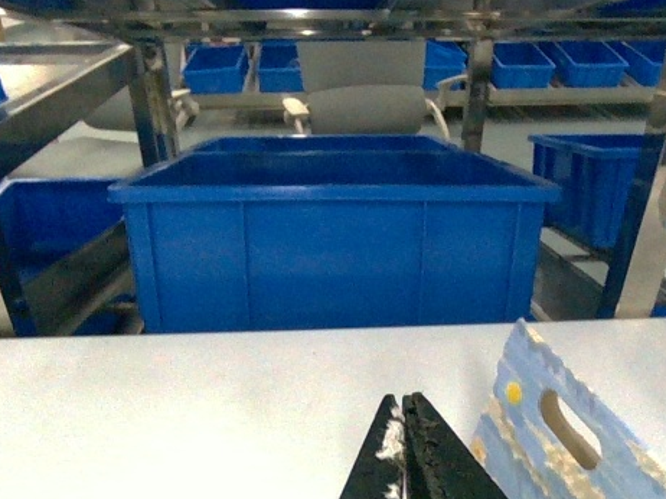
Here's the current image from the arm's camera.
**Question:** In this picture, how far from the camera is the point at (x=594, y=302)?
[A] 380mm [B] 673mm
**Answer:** [B]

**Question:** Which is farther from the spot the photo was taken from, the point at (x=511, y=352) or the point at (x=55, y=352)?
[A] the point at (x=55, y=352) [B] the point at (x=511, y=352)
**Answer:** [A]

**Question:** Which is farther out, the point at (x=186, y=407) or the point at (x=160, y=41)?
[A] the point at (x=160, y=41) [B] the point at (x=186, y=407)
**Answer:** [A]

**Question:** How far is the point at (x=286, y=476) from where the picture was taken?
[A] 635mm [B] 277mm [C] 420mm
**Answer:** [C]

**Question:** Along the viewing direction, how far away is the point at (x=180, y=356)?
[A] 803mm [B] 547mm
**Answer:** [B]

